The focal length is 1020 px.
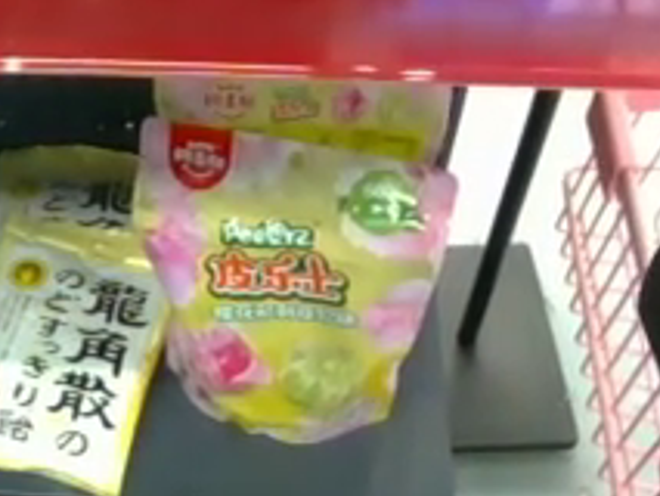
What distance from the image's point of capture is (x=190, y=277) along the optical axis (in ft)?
1.889

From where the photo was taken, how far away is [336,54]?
302 millimetres

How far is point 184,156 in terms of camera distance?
21.68 inches

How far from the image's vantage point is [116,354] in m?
0.649

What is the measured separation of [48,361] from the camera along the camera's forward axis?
63.8cm

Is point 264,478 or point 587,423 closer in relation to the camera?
point 264,478

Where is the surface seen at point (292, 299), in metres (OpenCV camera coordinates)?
(-0.023, 0.029, 0.573)

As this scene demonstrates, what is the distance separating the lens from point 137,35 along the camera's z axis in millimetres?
294

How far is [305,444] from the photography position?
64.5 centimetres

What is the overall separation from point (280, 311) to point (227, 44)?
29.7 centimetres

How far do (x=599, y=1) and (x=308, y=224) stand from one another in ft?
0.875

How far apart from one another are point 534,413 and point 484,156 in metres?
0.426

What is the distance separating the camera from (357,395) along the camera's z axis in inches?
24.40

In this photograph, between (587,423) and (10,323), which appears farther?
(587,423)

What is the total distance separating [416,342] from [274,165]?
210 millimetres

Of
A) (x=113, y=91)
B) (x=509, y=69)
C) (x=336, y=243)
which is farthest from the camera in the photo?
(x=113, y=91)

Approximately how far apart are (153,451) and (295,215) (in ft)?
0.631

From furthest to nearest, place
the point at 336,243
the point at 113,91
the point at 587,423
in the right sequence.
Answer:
the point at 587,423
the point at 113,91
the point at 336,243

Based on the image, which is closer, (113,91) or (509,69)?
(509,69)

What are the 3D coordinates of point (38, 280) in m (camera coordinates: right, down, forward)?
(-0.197, 0.022, 0.670)

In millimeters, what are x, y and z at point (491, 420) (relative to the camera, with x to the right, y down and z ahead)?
(183, 203, 1231)

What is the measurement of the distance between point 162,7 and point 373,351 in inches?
13.12

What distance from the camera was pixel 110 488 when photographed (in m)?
0.607
